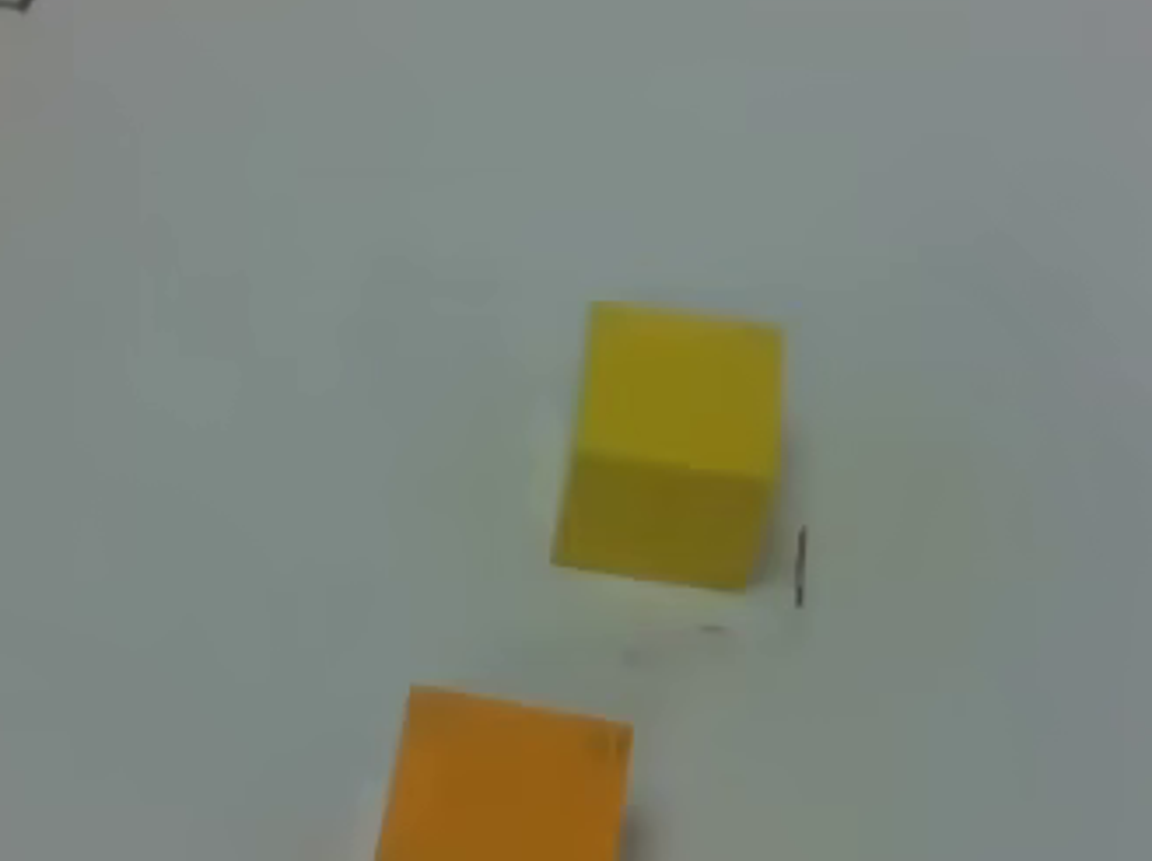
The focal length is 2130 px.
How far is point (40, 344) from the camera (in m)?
0.46
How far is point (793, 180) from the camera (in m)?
0.52
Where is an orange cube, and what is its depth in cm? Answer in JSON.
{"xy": [505, 852], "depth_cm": 35.4}
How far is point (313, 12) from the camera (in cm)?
53.7
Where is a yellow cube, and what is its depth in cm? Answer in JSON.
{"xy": [670, 442], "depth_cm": 41.0}
